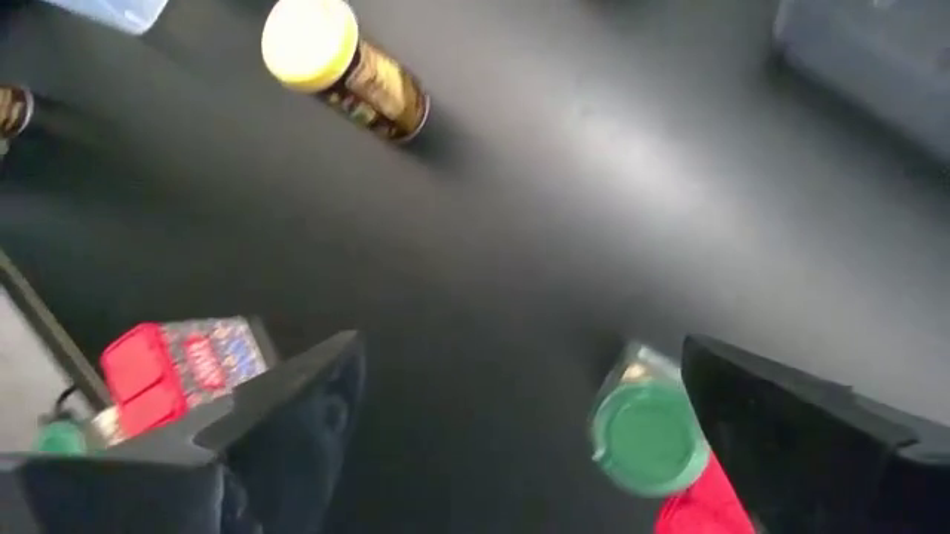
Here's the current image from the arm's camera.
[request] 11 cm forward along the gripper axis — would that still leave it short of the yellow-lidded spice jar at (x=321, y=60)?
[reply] yep
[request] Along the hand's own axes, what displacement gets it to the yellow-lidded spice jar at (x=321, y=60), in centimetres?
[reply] You'd move 9.3 cm to the left, 7.1 cm up and 16.8 cm forward.
